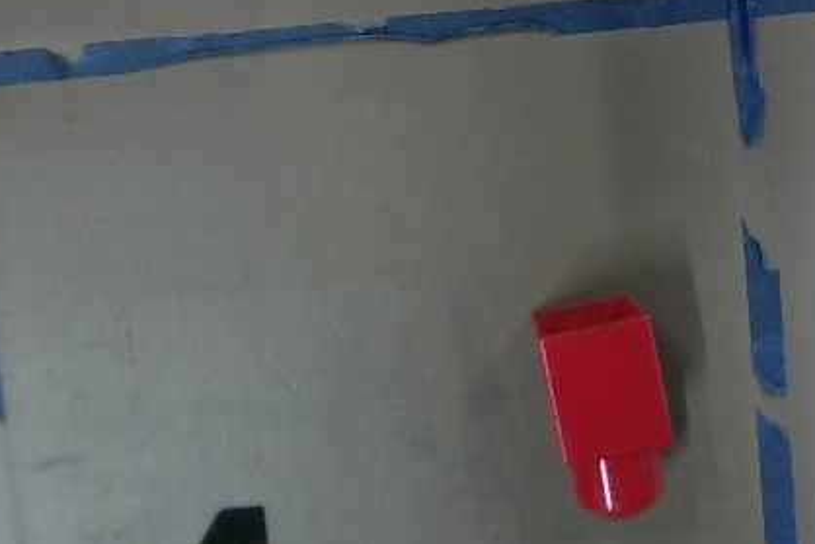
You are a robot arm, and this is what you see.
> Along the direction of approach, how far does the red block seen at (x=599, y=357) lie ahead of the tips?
3.3in
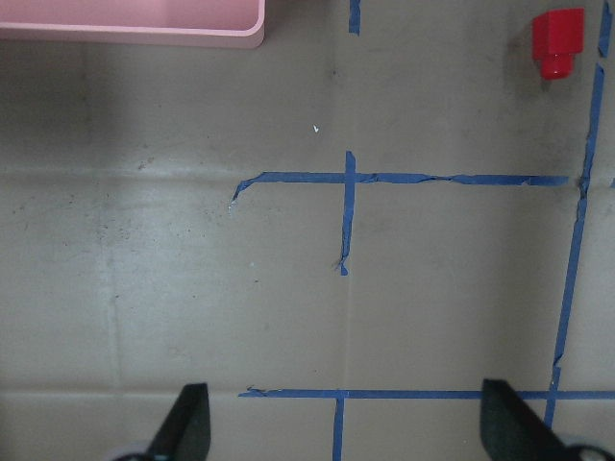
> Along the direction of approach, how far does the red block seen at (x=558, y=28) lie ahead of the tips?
9.8in
